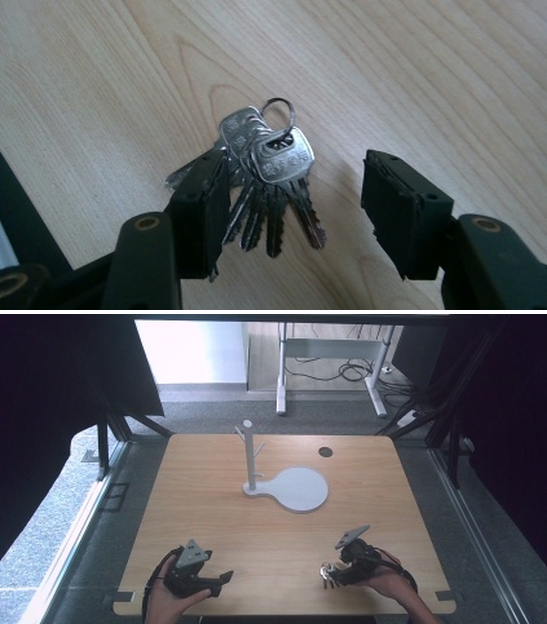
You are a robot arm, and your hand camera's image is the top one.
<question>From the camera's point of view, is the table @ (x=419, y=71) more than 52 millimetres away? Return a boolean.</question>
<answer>True</answer>
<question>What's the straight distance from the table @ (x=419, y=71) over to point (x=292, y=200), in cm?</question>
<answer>8.1 centimetres</answer>
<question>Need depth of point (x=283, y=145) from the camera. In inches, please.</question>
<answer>4.6 inches</answer>
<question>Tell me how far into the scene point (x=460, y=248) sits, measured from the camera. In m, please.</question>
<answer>0.064 metres</answer>
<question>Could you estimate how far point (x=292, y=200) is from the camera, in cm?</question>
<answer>11.9 centimetres</answer>
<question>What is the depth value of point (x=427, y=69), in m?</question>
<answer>0.125 metres</answer>
